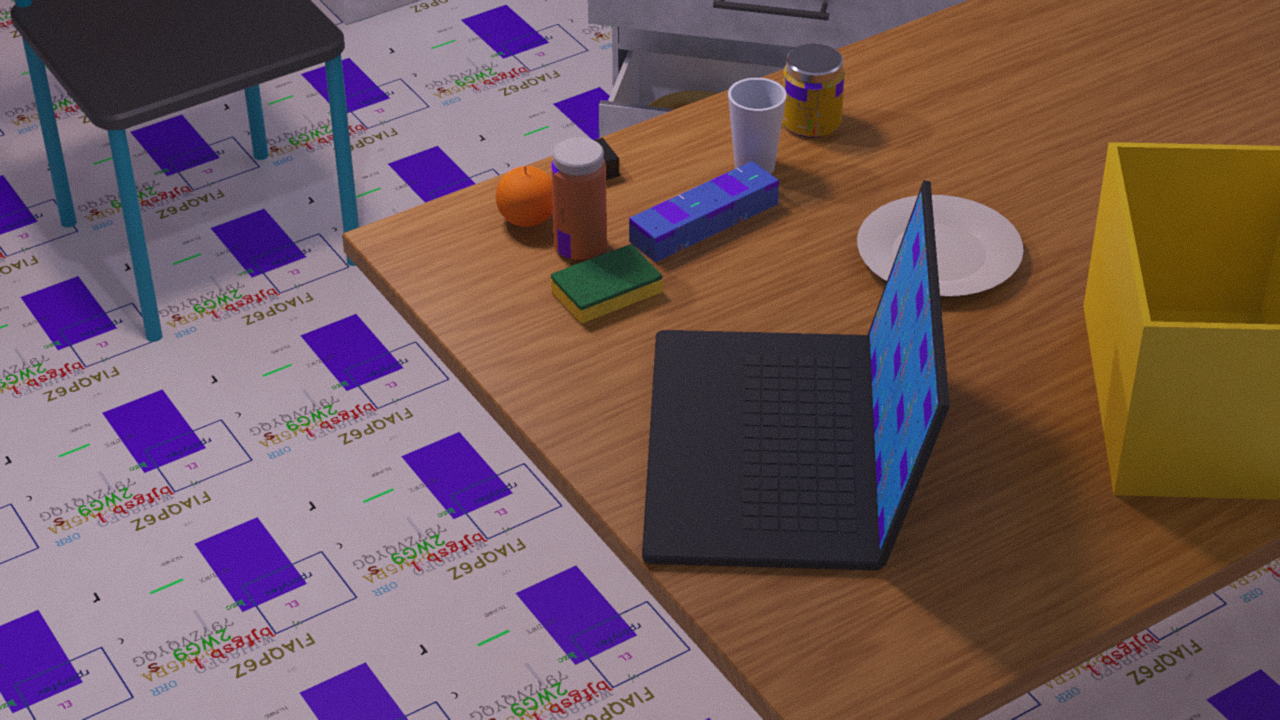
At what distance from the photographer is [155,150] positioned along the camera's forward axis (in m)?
4.328

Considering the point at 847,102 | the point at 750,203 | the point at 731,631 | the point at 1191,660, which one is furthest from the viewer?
the point at 1191,660

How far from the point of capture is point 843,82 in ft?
9.072

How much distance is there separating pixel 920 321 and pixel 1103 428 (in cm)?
27.6

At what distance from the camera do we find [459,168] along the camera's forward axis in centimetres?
427.9

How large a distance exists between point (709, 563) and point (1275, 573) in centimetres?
152.7

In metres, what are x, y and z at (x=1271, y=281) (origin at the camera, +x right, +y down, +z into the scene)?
(0.680, -0.084, 2.489)

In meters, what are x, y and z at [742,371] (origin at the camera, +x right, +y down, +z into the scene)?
(0.109, 0.012, 2.449)

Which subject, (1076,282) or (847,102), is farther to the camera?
(847,102)

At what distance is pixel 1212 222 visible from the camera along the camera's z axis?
8.060ft

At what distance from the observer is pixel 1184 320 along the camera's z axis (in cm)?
252.4

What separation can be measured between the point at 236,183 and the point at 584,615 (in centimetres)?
126.9

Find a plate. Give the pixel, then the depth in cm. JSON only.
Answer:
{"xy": [961, 242], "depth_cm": 263.0}

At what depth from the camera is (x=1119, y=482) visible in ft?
7.574

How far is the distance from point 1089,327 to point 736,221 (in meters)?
0.426

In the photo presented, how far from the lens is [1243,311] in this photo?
2.533 m

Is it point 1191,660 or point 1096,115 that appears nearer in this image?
point 1096,115

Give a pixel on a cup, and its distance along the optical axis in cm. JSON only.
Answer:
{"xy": [756, 121], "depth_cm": 266.8}

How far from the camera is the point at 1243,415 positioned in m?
2.244
